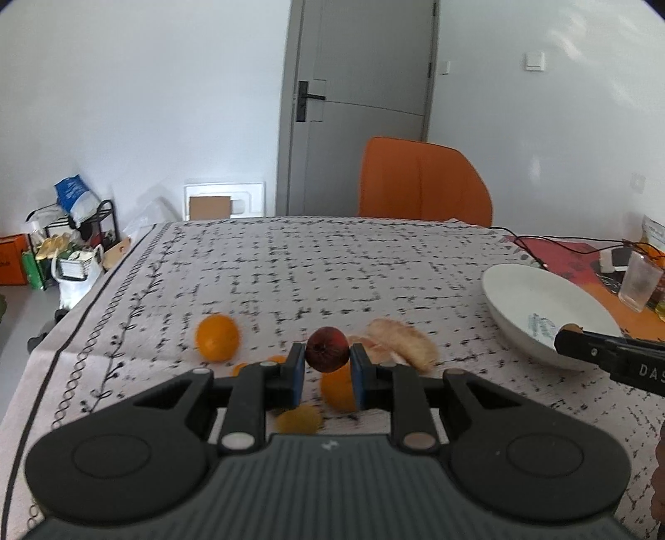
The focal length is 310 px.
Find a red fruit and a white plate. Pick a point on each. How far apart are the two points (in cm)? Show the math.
Red fruit: pixel (326, 353), depth ≈ 14.5 cm
White plate: pixel (530, 300), depth ≈ 35.2 cm
Difference across the image ≈ 26.9 cm
Depth difference = 35.2 - 14.5 = 20.7 cm
Total distance = √(difference across the image² + depth difference²) = √(26.9² + 20.7²) = 33.9 cm
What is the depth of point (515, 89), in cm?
95.0
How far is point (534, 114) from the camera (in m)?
0.889
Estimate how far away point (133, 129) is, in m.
1.324
